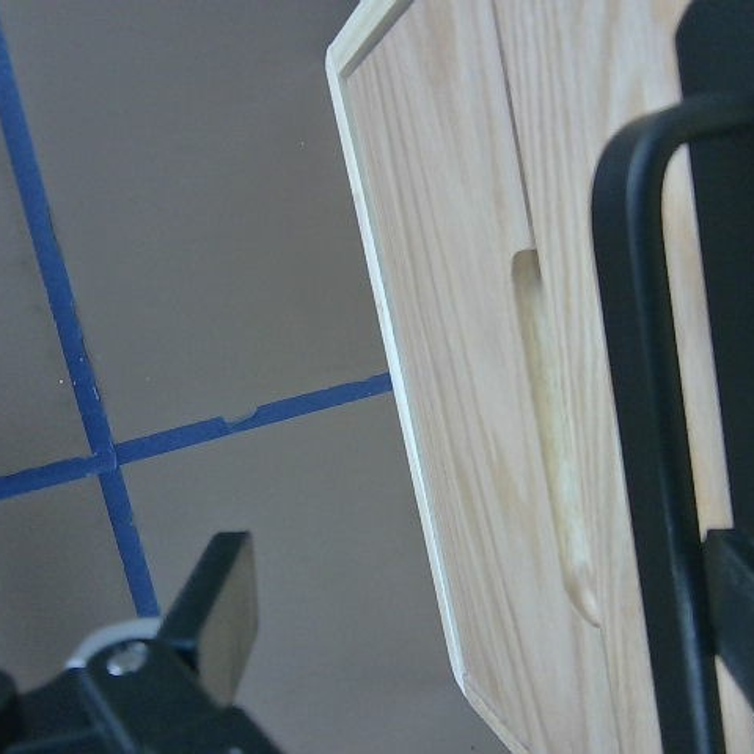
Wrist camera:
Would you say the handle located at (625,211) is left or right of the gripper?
Right.

